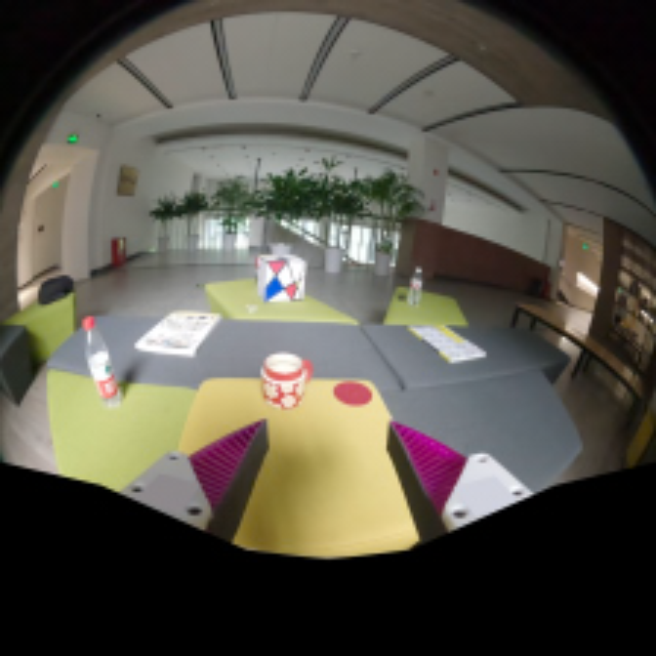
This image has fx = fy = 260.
Out of the point at (511, 165) and the point at (370, 390), which is closer in?
=> The point at (370, 390).
How much distance separates the camera from the small red disc?
=> 0.582 m.
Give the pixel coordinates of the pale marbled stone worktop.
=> I can't find the pale marbled stone worktop in this picture.
Quick sanity check: the red-white-and-blue carton more than 0.5 m out from the camera?
=> Yes.
